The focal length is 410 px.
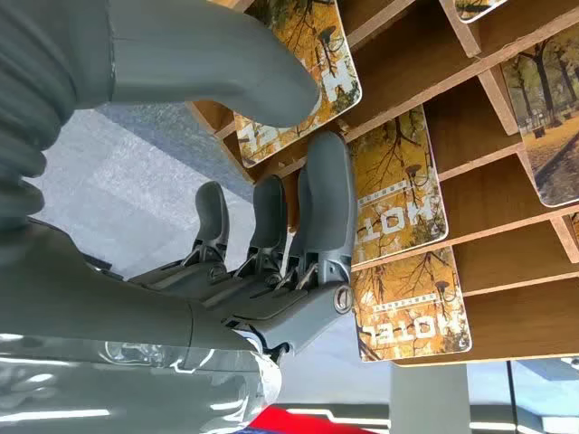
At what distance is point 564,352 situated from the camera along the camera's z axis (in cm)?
14.3

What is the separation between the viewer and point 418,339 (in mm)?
165

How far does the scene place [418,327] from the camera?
0.166 meters

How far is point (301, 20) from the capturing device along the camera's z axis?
13.2 centimetres

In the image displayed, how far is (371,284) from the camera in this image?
18.8 centimetres

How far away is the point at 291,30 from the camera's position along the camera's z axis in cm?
13.6

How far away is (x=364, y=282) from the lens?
0.191 meters

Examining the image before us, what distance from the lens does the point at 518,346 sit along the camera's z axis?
6.12 inches

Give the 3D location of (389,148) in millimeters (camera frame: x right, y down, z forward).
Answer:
(37, -25, 148)

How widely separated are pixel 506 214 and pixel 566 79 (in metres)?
0.046

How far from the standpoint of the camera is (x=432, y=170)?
13.2cm

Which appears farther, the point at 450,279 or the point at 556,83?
the point at 450,279

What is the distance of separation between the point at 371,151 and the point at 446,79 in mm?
46

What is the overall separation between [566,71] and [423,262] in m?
0.090

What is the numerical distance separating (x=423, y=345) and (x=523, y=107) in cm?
10.0

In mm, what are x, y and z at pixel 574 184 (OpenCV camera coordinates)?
(73, -8, 98)

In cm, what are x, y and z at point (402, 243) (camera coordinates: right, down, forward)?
(3.8, 0.9, 13.5)

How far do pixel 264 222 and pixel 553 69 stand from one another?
0.114 metres

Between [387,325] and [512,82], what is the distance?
0.362 ft
